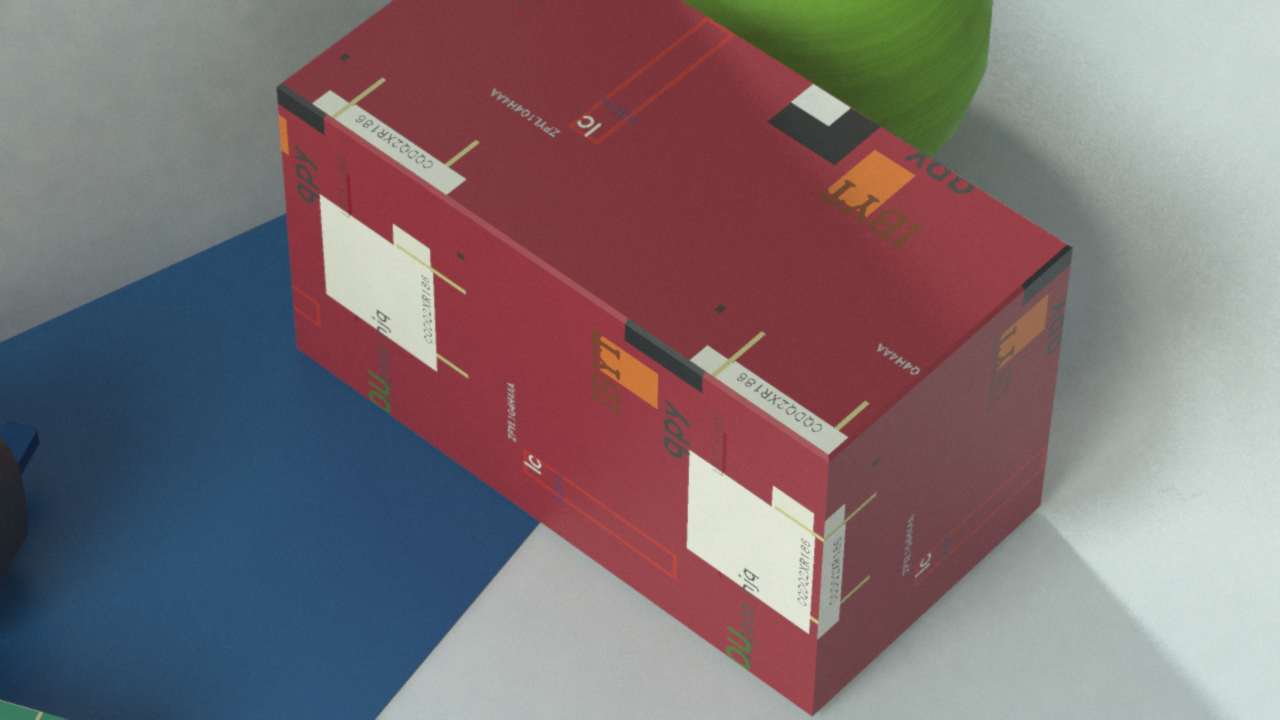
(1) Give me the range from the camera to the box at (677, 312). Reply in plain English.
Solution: Close to 72.9 centimeters.
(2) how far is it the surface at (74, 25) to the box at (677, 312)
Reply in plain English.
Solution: It's about 12.8 centimeters.
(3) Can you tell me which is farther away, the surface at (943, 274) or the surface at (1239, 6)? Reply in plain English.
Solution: I think the surface at (1239, 6).
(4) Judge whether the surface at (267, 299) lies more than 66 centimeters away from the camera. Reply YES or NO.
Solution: YES
